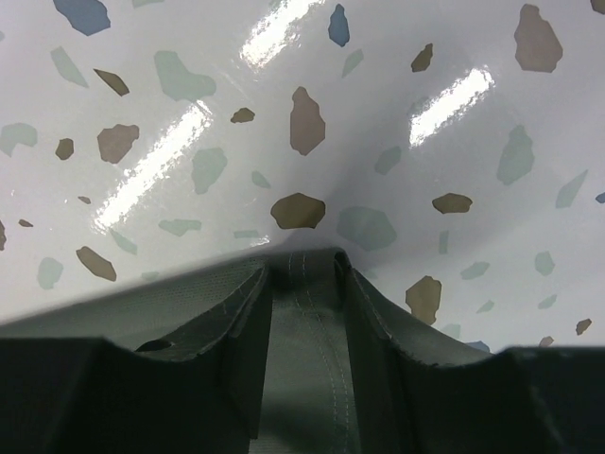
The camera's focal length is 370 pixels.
Range to the stitched hem at pixel 331,359? (in centimeters) Answer: 17.4 cm
What's the depth of the spot at pixel 336,143 in this frame? (in centimeters) Answer: 13.2 cm
Find the distance between the spot at pixel 233,145 and the camera. (in centimeters) Answer: 13.6 cm
How distant is the spot at pixel 45,103 from the stitched hem at pixel 331,359? (in centimeters) Answer: 15.7 cm
Looking at this photo, what's the depth of the spot at pixel 545,413? (in centimeters) Answer: 2.9 cm
